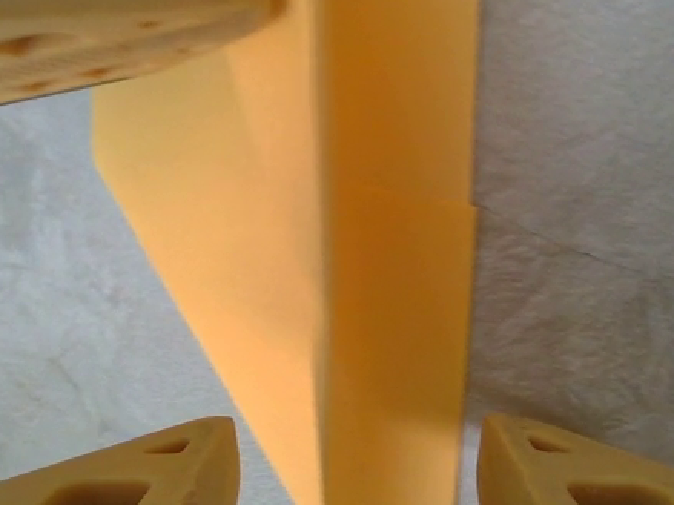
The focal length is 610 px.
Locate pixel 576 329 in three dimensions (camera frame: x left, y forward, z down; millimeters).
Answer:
(-35, 89, 11)

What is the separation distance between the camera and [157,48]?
0.279 ft

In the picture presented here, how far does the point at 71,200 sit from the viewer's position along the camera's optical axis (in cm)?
17.5

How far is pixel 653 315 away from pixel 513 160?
0.029m

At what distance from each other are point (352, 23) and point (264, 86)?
2.4 centimetres

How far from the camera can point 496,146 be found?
9.1cm

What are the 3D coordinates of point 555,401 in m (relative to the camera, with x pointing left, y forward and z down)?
(-0.034, 0.093, 0.023)

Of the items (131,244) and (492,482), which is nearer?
(492,482)

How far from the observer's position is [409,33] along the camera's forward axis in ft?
0.308

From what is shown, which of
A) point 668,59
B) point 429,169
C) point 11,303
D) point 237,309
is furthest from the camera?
point 11,303

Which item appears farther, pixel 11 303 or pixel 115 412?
pixel 11 303

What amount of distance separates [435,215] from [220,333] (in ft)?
0.213

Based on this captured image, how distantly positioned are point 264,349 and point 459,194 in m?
0.058

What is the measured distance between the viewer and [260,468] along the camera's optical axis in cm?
14.1

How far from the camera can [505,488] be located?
0.080 meters

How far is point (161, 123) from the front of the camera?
14.0 cm

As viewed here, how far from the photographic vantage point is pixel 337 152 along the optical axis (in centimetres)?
10.6

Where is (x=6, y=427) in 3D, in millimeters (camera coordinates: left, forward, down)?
(123, 232, 65)

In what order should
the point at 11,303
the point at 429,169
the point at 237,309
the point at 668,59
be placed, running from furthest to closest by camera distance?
1. the point at 11,303
2. the point at 237,309
3. the point at 429,169
4. the point at 668,59

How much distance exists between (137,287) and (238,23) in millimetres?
98

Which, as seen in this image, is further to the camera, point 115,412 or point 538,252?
point 115,412

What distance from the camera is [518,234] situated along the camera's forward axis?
3.62 inches

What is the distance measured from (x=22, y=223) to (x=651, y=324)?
0.185 meters
